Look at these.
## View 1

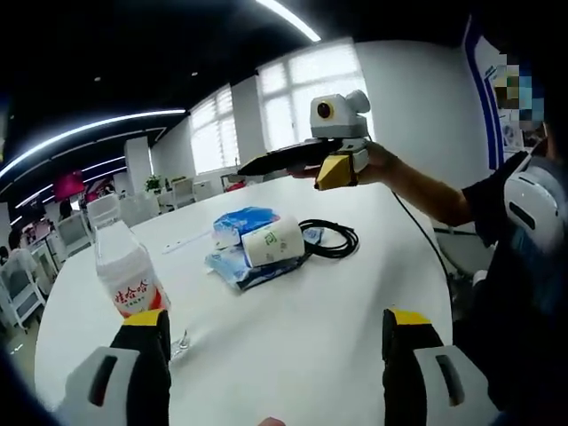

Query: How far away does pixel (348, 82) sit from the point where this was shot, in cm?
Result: approximately 176.6 centimeters
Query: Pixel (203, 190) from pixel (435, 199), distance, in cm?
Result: approximately 346.2 centimeters
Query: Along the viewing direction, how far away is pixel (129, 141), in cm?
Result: approximately 389.0 centimeters
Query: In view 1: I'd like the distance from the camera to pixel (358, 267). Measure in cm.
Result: approximately 27.4 centimeters
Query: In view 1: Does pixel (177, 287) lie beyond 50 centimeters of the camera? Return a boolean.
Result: false
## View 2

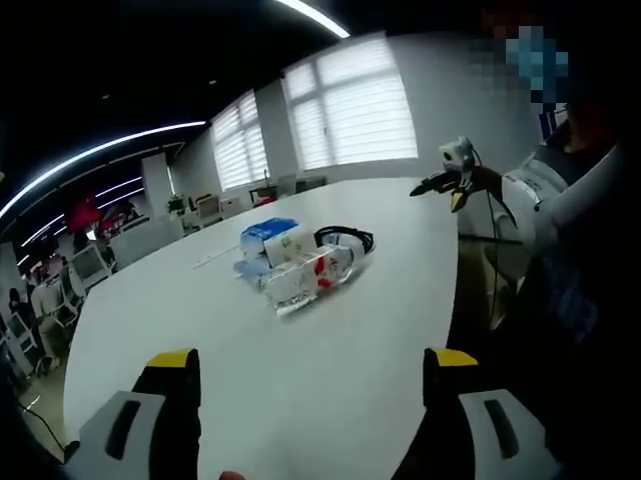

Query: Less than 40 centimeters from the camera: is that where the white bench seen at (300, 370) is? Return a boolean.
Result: true
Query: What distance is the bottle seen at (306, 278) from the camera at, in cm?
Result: approximately 28.7 centimeters
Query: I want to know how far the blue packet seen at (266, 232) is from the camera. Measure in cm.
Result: approximately 48.5 centimeters
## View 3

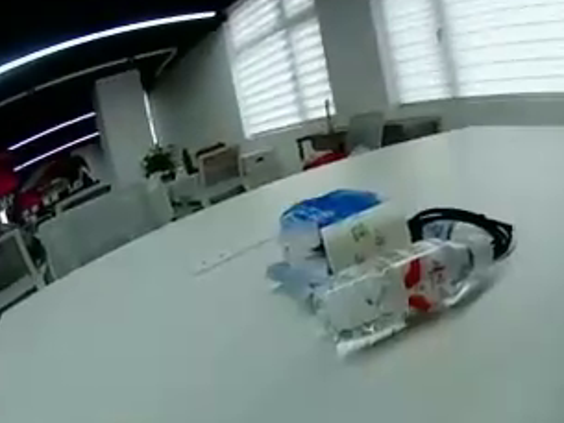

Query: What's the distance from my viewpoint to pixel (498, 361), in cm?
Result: approximately 22.9 centimeters
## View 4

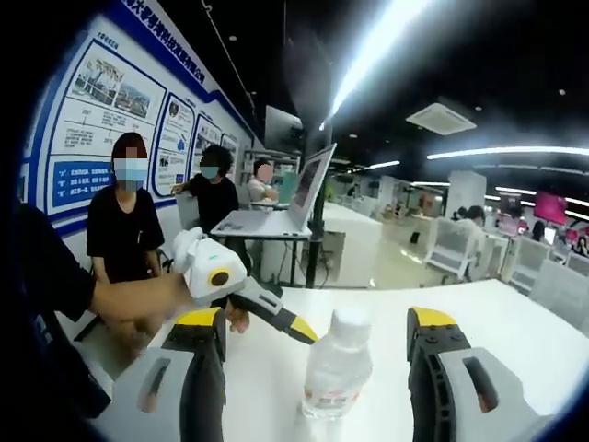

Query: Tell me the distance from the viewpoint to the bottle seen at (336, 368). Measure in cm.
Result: approximately 11.9 centimeters
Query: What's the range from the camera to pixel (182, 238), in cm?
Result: approximately 18.7 centimeters
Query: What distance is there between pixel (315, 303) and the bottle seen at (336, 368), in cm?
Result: approximately 32.2 centimeters
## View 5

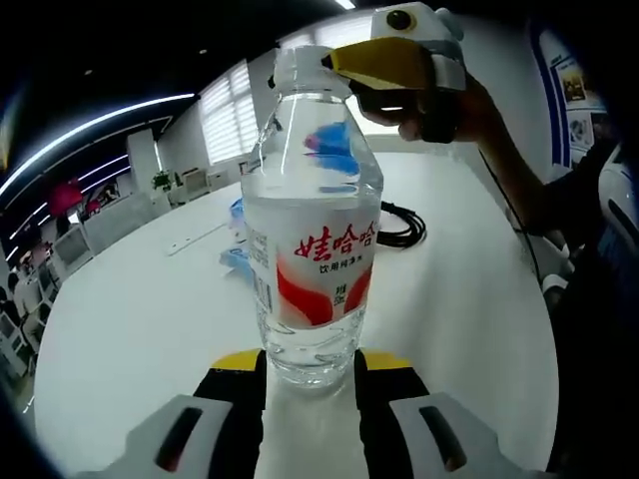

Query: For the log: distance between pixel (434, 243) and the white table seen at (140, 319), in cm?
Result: approximately 40.4 centimeters
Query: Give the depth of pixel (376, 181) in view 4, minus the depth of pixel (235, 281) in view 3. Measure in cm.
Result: 434.0 centimeters
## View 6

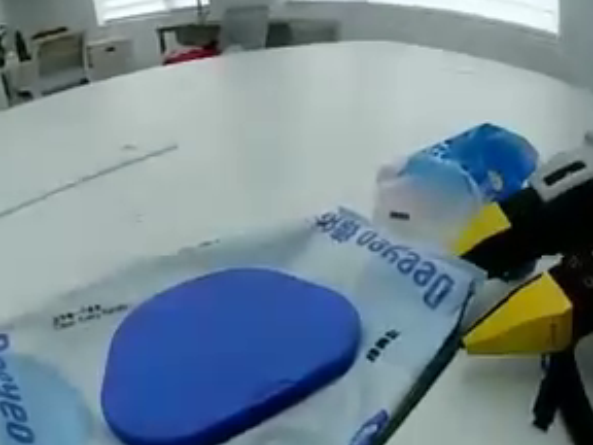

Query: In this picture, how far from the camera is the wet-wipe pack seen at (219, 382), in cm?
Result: approximately 14.5 centimeters
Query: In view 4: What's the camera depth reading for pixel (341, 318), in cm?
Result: approximately 12.4 centimeters
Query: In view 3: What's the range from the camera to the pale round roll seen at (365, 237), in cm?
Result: approximately 38.7 centimeters
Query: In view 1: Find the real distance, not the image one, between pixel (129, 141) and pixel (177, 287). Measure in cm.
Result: approximately 628.6 centimeters
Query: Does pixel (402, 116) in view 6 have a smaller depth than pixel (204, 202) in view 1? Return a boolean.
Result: true
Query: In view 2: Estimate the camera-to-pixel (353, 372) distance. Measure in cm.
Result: approximately 17.8 centimeters
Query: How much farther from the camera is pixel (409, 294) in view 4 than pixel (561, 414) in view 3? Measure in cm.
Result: 33.9 centimeters
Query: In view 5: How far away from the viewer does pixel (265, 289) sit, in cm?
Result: approximately 8.0 centimeters
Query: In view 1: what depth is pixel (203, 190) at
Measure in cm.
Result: approximately 321.3 centimeters
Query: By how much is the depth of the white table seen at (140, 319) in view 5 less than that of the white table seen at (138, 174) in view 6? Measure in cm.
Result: 16.9 centimeters
